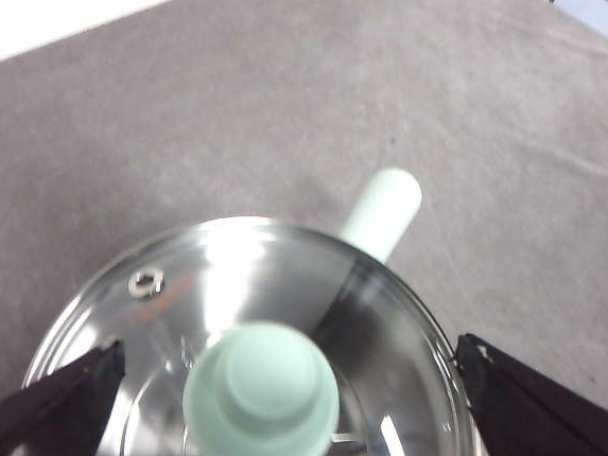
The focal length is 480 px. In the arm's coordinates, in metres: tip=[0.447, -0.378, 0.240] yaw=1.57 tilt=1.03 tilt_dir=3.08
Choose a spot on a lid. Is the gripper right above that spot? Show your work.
Lid: at (253, 352)
Going straight down, the gripper lands at: (288, 383)
Offset right in the picture ≈ -0.011 m
Offset up in the picture ≈ 0.008 m
Picture right, in the arm's axes = (cos(yaw), sin(yaw)) = (cos(1.57), sin(1.57)) = (0.001, 1.000)
Picture up, in the arm's axes = (-sin(yaw), cos(yaw)) = (-1.000, 0.001)
Move = offset right · picture right + offset up · picture up = -0.011 · (0.001, 1.000) + 0.008 · (-1.000, 0.001) = (-0.008, -0.011) m
Goal = tip + move = (0.447, -0.378) + (-0.008, -0.011) = (0.439, -0.389) m
Length of the move = √((-0.008)² + (-0.011)²) = 0.014 m
Lined up (within 0.02 m)? 0.014 < 0.02, so yes
